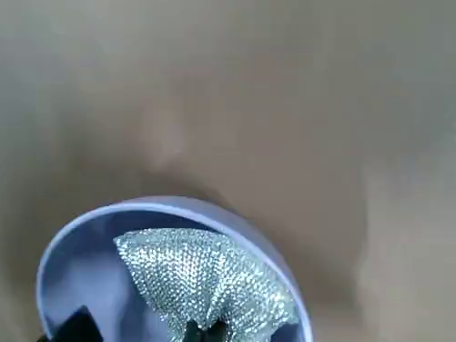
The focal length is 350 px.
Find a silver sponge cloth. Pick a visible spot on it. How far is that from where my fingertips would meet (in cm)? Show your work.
Where the fingertips would meet: at (207, 338), depth ≈ 15.6 cm
Silver sponge cloth: at (192, 273), depth ≈ 16.0 cm
Forward = object depth - fingertip depth = 16.0 - 15.6 = 0.4 cm
Right of the fingertips ≈ -0.7 cm
Down from the fingertips ≈ -2.8 cm
Distance = sqrt(forward^2 + right^2 + down^2) = sqrt(0.4^2 + (-0.7)^2 + (-2.8)^2) = 2.9 cm
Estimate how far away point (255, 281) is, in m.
0.15
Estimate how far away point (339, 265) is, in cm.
20.0
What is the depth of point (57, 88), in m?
0.19
